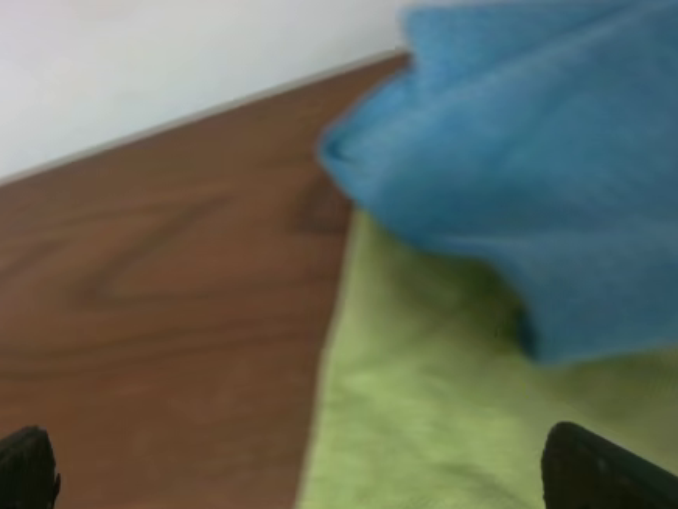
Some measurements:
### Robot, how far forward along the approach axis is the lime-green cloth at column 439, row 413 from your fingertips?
The lime-green cloth at column 439, row 413 is 8.2 centimeters ahead.

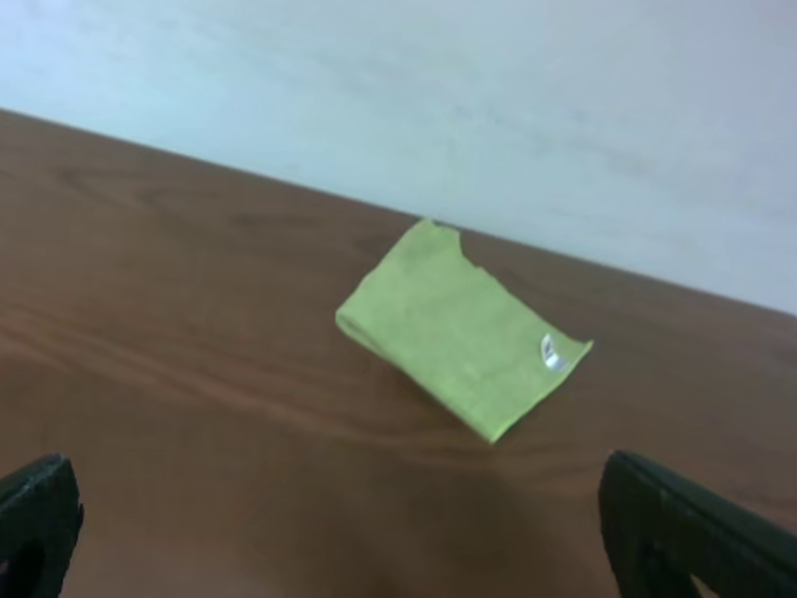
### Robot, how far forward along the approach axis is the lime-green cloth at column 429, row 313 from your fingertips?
The lime-green cloth at column 429, row 313 is 37.3 centimeters ahead.

